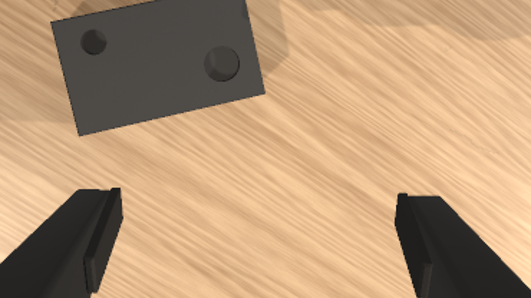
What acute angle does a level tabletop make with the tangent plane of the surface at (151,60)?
~0 deg.
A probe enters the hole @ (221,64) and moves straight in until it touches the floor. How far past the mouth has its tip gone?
~5 millimetres.
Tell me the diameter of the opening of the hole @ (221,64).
~13 millimetres.
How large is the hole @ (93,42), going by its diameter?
~9 millimetres.
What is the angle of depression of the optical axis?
~77 deg.
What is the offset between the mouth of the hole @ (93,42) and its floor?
~10 millimetres.
